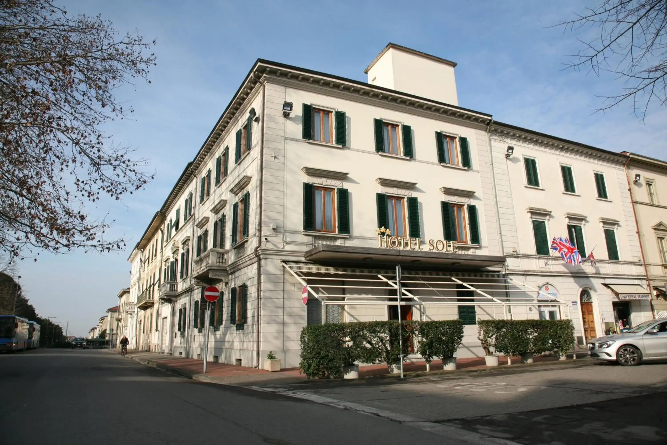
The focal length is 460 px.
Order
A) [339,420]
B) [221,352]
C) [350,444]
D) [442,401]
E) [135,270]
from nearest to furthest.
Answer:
1. [350,444]
2. [339,420]
3. [442,401]
4. [221,352]
5. [135,270]

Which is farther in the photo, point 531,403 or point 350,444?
point 531,403

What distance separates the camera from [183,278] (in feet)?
104

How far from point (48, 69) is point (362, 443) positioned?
393 inches

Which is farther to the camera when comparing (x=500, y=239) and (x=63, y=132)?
(x=500, y=239)

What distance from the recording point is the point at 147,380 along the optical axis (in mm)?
14031

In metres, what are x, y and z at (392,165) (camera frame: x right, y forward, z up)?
(2.70, 20.86, 2.60)

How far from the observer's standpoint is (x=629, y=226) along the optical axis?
1091 inches

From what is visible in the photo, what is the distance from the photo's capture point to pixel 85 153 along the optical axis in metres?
11.0

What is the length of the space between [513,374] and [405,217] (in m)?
9.12

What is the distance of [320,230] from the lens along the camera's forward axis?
60.8ft

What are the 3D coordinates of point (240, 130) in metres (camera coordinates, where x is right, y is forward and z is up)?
(-4.58, 22.41, 4.52)

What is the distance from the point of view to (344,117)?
2028 cm

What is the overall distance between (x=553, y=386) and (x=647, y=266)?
22.9m

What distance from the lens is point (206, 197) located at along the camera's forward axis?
27.8 meters

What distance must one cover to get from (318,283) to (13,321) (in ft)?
112

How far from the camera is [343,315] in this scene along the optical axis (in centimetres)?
1828

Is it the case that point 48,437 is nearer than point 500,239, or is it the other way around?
point 48,437

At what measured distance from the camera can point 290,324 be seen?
1722cm

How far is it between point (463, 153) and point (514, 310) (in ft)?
26.6

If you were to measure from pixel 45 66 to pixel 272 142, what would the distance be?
30.9ft

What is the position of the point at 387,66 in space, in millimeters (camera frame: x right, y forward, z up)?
(2889, 24359, 8299)

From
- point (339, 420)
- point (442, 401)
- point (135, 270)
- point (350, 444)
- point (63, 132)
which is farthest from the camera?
point (135, 270)
